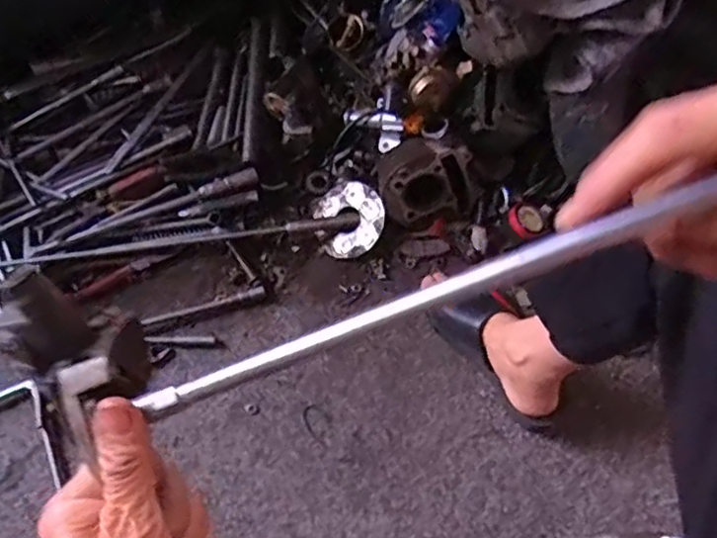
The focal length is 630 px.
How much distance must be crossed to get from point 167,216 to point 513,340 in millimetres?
502

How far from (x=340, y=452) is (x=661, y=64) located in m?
0.800

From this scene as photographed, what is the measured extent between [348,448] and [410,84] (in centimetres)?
45.8

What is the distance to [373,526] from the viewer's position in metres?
0.726

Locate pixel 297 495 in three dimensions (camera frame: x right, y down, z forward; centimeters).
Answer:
(-7.1, 26.6, 73.9)

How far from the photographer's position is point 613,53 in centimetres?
67.3

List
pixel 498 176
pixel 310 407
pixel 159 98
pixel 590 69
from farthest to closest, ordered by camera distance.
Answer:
pixel 159 98, pixel 498 176, pixel 310 407, pixel 590 69

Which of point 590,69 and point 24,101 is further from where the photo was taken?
point 24,101

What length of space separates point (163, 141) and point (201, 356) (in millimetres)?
324

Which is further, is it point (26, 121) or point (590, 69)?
point (26, 121)

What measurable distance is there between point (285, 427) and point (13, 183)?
524mm

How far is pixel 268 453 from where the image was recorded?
0.763 m

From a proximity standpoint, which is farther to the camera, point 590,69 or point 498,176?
point 498,176

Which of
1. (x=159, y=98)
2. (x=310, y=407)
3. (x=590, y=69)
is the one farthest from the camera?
(x=159, y=98)

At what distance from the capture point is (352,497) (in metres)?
0.740

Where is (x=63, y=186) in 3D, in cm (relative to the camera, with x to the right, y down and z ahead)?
(-40.8, -11.4, 87.0)

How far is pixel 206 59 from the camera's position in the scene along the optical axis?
3.186 feet

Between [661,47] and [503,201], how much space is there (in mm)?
418

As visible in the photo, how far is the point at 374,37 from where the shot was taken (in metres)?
0.908

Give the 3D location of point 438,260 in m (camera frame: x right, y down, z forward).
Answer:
(0.110, -0.012, 0.869)

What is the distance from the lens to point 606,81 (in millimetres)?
699

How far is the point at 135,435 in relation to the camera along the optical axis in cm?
27.5

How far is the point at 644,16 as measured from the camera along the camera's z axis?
2.051 ft
